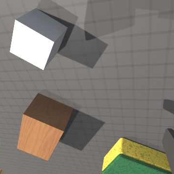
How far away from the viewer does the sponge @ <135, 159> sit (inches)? 8 in
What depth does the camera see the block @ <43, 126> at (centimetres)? 19 cm
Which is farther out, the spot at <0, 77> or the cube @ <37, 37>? the spot at <0, 77>
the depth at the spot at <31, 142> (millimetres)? 228 mm
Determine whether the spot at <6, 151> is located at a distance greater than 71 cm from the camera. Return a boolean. false
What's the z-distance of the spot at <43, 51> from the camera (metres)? 0.13 m
